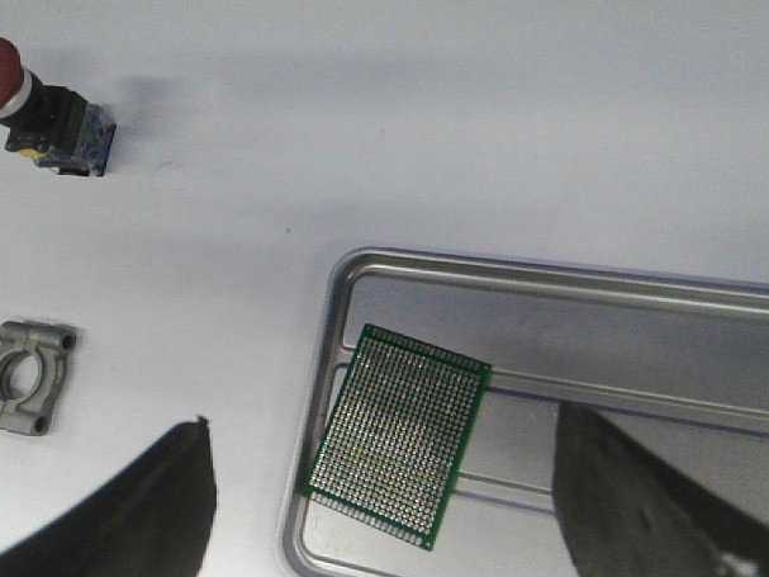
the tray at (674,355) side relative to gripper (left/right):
right
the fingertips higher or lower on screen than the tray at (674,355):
lower
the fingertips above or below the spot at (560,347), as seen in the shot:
below
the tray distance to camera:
25.6 cm
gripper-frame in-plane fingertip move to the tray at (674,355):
11.9 cm to the right / 4.4 cm down
